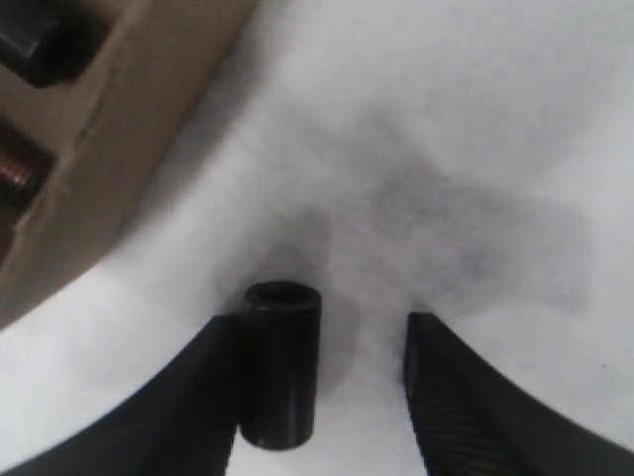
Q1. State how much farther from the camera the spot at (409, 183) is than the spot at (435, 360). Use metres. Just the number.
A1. 0.030

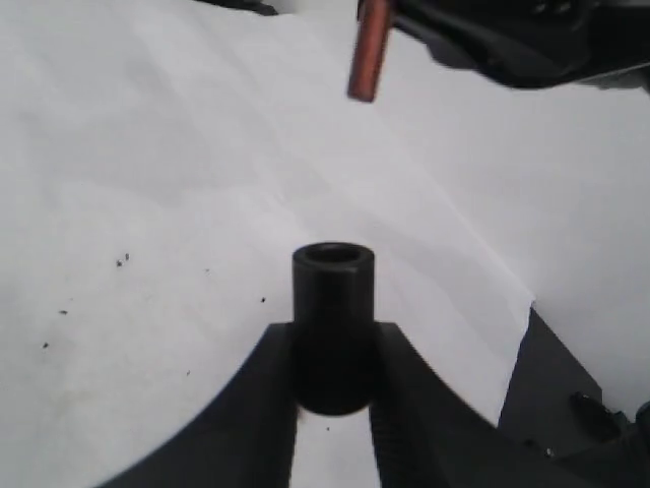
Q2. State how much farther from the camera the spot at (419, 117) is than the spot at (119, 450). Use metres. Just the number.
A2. 0.505

